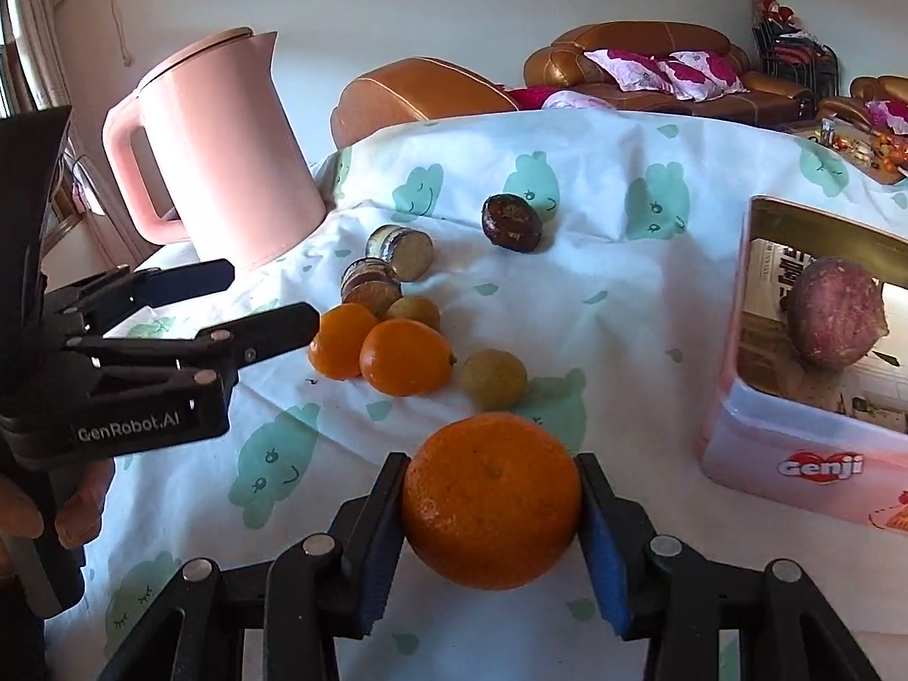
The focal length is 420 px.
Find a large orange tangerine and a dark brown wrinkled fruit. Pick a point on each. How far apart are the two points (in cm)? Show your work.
Large orange tangerine: pixel (491, 501), depth ≈ 9.1 cm
Dark brown wrinkled fruit: pixel (513, 223), depth ≈ 25.3 cm
Offset in the image plane ≈ 11.5 cm
Depth offset = 25.3 - 9.1 = 16.2 cm
Total distance = √(offset in the image plane² + depth offset²) = √(11.5² + 16.2²) = 19.9 cm
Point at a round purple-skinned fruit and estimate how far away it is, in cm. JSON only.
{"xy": [837, 312], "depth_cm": 12.7}
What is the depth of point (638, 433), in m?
0.15
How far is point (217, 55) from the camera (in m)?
0.22
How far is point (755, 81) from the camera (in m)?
2.21
